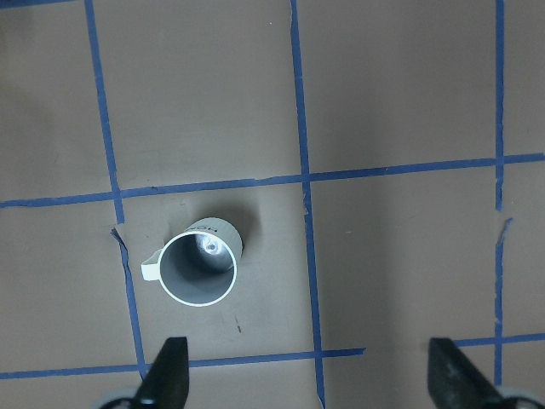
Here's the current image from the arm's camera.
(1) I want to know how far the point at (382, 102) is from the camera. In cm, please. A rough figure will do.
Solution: About 47 centimeters from the camera.
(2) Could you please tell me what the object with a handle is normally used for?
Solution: Holding drinks
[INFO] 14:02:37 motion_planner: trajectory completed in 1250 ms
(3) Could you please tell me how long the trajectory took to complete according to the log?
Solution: The trajectory took 1250 ms to complete.
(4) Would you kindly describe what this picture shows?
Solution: A white mug lies on a grey surface marked with a grid of blue tape, with dark gripper fingers visible at the bottom edge.
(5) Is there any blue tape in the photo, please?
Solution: Yes, there is.
